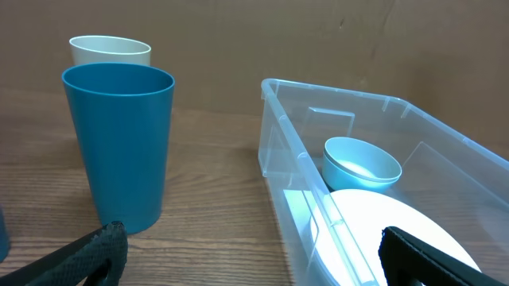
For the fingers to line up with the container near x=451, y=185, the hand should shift twenty-nine centimetres to the right.
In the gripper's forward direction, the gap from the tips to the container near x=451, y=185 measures twenty-five centimetres.
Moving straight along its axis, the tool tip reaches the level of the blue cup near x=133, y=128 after thirteen centimetres.
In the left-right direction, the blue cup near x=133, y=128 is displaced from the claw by ten centimetres to the left.
